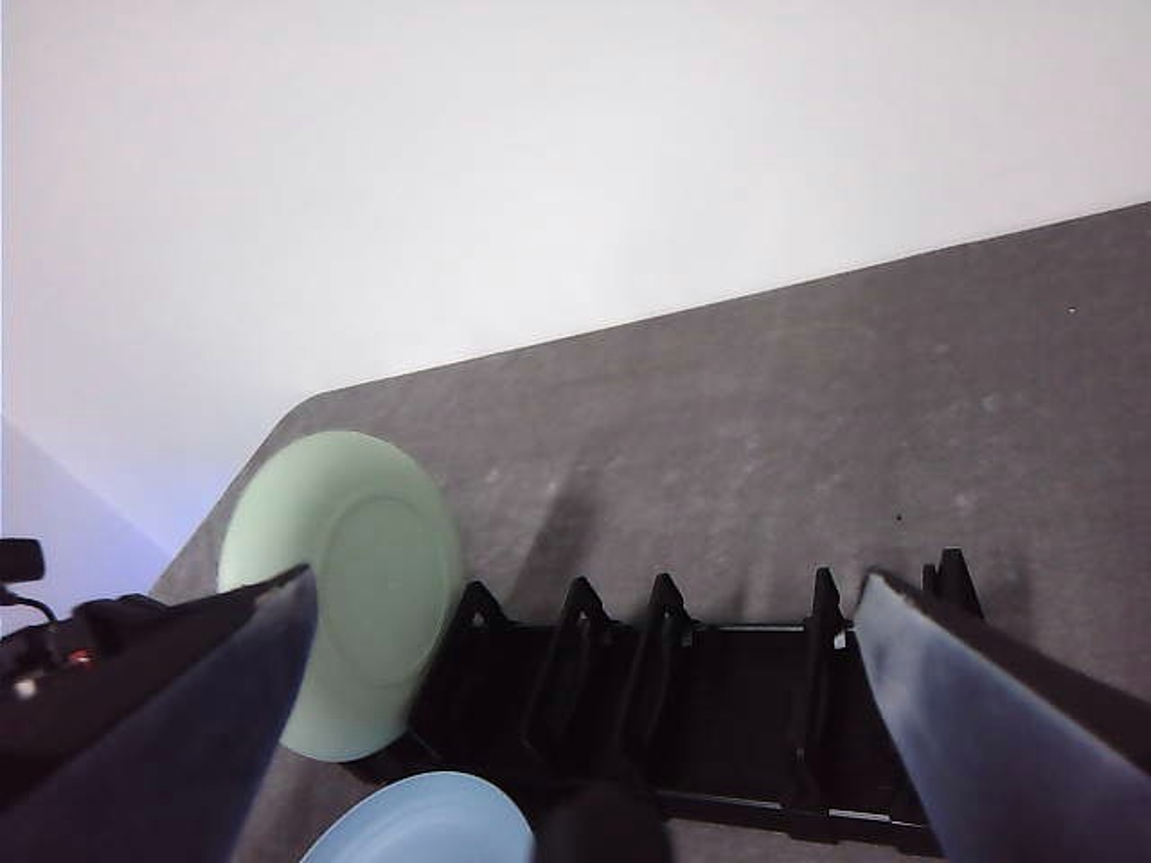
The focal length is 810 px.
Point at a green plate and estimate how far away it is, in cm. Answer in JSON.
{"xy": [346, 583], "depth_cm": 43.5}
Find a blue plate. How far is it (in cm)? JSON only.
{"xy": [423, 826], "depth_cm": 50.3}
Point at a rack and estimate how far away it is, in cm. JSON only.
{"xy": [702, 711], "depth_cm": 47.4}
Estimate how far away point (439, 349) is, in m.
0.968
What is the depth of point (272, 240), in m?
0.915
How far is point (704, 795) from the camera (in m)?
0.430
